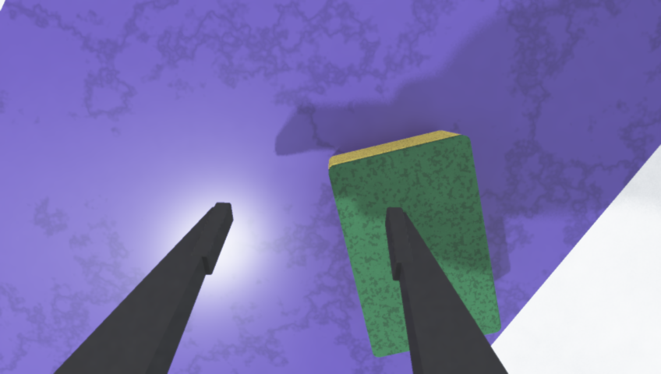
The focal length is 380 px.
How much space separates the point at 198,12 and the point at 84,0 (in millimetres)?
55

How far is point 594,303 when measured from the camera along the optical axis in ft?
0.718

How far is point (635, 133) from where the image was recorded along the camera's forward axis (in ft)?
0.652

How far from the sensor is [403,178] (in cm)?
16.5

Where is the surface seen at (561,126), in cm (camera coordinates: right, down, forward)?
(12.0, -3.1, 19.8)

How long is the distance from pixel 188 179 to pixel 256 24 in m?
0.087

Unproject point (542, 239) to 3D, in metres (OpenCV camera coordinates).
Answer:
(0.117, 0.029, 0.211)

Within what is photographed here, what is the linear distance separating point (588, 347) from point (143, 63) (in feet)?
0.963

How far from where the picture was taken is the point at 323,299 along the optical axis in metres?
0.218

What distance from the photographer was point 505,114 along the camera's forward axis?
0.646 ft

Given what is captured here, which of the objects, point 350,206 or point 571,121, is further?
point 571,121

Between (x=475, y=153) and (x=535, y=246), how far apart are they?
0.208ft

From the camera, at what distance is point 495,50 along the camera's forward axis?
19.0cm

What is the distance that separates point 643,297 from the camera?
0.218m

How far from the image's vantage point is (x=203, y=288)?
0.217 meters

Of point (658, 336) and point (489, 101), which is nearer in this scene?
point (489, 101)

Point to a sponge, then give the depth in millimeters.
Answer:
(436, 211), 168 millimeters
